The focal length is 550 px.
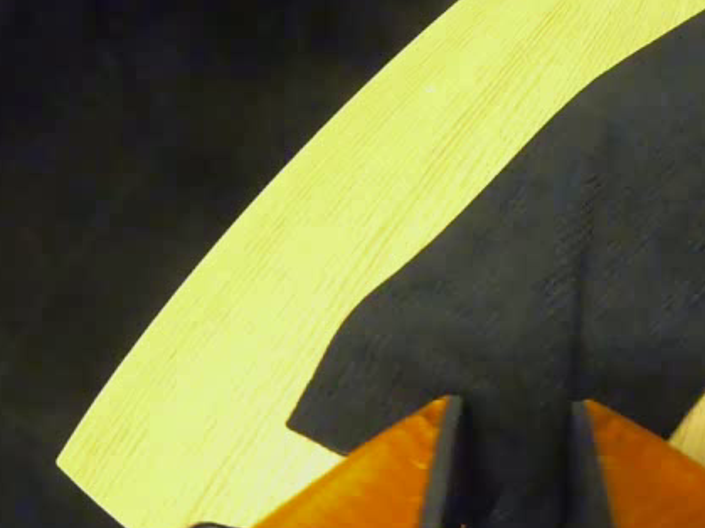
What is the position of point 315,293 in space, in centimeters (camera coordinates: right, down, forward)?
(-1.2, 1.1, 17.4)

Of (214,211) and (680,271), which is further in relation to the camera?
(214,211)

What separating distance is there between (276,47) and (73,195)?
333 mm

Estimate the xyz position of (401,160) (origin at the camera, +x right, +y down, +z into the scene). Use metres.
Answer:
(0.018, -0.045, 0.202)

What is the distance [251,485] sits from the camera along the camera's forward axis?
0.14m

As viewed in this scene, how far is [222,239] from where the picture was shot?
19.9 centimetres

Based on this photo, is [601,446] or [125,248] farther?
[125,248]

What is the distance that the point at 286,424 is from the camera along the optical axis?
148 mm

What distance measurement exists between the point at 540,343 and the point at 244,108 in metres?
0.53

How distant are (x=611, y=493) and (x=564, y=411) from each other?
45 mm

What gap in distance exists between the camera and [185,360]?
0.556 ft

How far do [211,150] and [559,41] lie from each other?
409mm

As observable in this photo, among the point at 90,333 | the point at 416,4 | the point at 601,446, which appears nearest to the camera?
the point at 601,446

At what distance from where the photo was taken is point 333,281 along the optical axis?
175mm

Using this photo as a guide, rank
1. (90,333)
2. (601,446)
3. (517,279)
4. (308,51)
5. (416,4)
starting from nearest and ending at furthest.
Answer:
(601,446) < (517,279) < (90,333) < (308,51) < (416,4)

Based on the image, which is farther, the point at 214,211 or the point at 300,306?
the point at 214,211

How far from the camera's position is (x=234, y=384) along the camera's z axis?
0.16 meters

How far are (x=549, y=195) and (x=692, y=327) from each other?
0.07m

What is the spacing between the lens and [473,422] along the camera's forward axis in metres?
0.13

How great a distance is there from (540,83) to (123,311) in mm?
425

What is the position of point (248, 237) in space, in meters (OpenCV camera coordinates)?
(-0.039, -0.010, 0.197)

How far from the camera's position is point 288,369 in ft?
0.52

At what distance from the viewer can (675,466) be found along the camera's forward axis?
87 millimetres
